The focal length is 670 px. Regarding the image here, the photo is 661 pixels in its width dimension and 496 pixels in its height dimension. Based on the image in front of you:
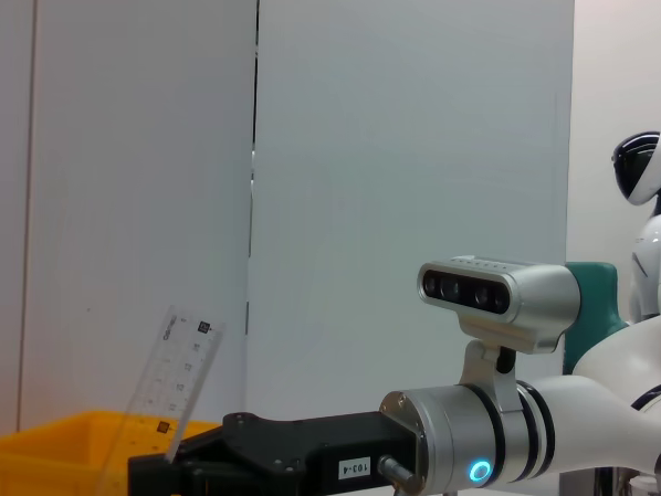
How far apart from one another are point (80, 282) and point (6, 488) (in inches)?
7.09

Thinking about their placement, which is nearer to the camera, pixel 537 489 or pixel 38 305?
pixel 38 305

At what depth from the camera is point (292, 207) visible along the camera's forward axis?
0.879 meters

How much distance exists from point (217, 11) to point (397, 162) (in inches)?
11.02

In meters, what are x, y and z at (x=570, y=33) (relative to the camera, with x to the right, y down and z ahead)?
(0.274, -0.245, 0.781)

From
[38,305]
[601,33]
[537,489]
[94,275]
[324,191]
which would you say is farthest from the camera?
[601,33]

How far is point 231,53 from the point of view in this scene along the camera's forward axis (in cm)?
83.7

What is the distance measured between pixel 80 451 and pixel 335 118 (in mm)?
501

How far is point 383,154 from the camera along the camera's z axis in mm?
845

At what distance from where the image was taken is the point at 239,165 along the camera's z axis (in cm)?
86.4

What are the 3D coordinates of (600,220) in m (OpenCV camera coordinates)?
(0.954, -0.097, 2.411)

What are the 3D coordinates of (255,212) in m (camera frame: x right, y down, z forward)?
(-0.099, -0.047, 0.894)

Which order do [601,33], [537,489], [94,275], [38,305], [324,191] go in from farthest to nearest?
[601,33] > [324,191] > [537,489] > [94,275] > [38,305]

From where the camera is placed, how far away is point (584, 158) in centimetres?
244.1

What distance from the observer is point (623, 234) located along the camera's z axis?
2.383 m

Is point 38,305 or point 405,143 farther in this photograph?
point 405,143

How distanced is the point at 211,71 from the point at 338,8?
0.196 m

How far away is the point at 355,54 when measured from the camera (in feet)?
2.821

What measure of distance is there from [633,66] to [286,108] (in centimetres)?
193.4

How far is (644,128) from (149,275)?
2.173 m

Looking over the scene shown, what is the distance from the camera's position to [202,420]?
2.589 feet

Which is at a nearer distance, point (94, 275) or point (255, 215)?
point (94, 275)

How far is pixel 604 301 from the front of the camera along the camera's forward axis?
1.659 metres
